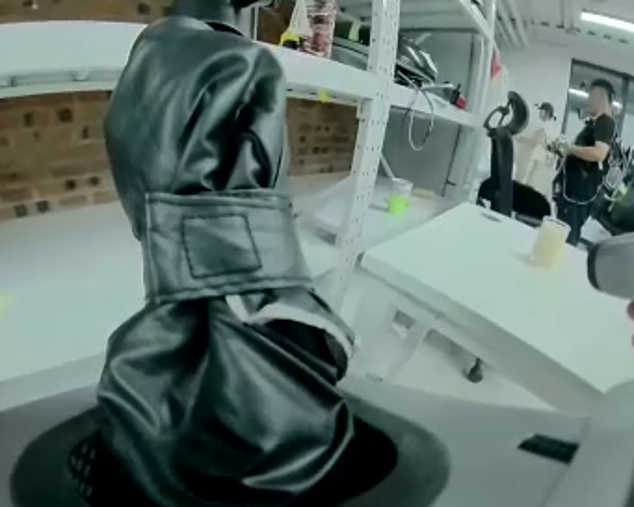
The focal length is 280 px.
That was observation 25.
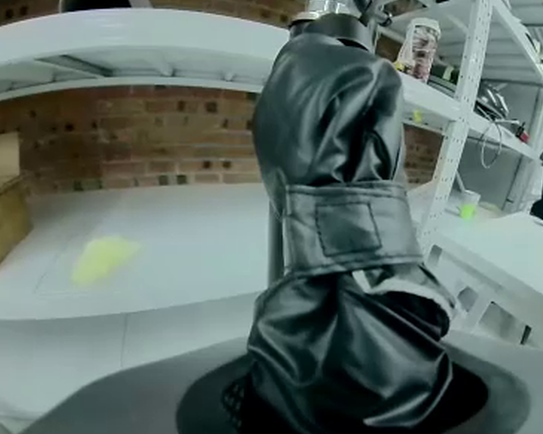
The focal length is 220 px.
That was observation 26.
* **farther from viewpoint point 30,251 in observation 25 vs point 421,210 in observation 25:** Point 421,210 in observation 25.
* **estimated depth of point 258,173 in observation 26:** 41 inches.
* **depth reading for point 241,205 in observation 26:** 32 inches.
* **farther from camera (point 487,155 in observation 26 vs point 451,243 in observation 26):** Point 487,155 in observation 26.
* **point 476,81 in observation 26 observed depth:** 16 inches.
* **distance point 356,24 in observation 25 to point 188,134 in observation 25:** 43 inches.
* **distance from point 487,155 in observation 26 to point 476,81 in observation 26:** 43 inches.
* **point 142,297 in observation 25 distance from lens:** 18 inches.
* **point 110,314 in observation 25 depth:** 15 inches.
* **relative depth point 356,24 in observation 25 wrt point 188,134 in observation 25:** 30 inches.
